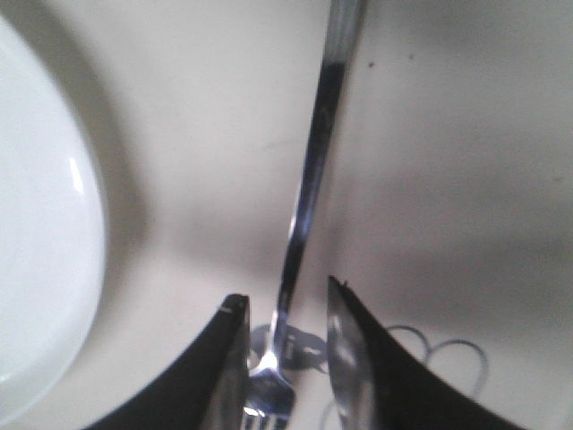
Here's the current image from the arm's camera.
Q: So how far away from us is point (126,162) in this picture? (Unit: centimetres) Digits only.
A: 15.5
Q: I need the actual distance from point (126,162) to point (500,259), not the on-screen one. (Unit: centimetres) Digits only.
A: 13.5
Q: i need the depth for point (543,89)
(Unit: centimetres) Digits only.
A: 14.0
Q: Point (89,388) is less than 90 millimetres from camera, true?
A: no
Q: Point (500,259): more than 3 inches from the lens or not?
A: yes
